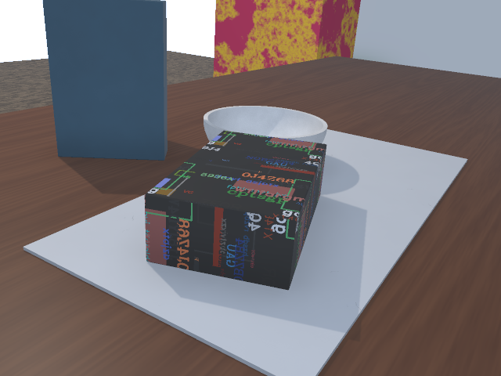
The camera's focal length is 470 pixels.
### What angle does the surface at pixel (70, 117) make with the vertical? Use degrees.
0

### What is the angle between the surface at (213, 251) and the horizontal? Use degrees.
90

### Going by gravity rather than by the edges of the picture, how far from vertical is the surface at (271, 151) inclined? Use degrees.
90

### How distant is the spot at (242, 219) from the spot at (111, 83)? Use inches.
10.4

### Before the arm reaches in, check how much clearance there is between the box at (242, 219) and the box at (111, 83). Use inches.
3.3

